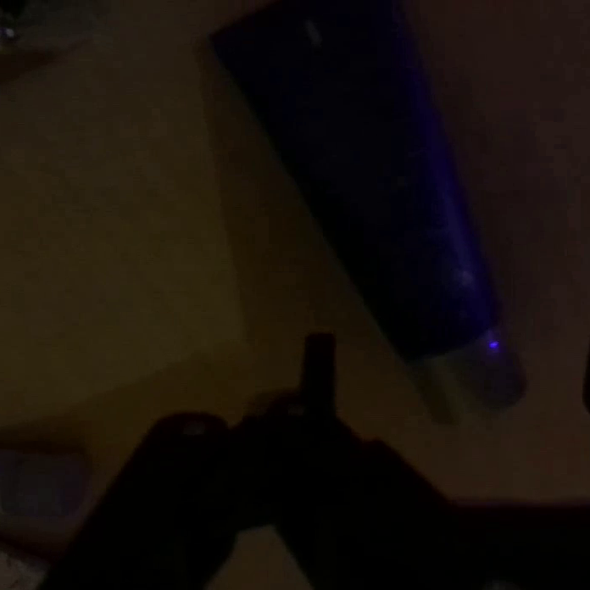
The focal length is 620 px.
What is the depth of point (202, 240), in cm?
17.7
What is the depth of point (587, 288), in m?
0.188
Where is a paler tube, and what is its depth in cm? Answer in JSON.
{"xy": [3, 475], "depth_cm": 18.1}
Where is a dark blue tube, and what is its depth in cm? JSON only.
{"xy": [375, 178], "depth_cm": 15.0}
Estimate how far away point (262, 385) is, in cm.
19.4
